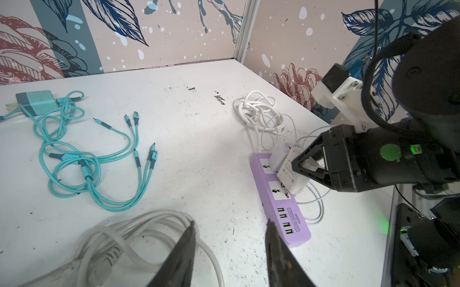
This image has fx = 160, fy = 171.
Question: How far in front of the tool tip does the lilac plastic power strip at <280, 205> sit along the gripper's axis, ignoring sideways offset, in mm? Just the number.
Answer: 133

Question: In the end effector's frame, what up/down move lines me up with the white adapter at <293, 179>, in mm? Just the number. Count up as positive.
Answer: -85

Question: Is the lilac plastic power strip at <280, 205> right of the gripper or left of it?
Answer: right

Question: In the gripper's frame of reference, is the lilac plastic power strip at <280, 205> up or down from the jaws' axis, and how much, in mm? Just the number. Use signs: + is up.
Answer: -125

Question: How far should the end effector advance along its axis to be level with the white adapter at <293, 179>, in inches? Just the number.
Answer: 5.7

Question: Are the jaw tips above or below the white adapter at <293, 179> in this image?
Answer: below

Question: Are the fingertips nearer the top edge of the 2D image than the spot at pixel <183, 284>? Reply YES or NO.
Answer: YES

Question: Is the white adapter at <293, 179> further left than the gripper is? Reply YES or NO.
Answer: NO

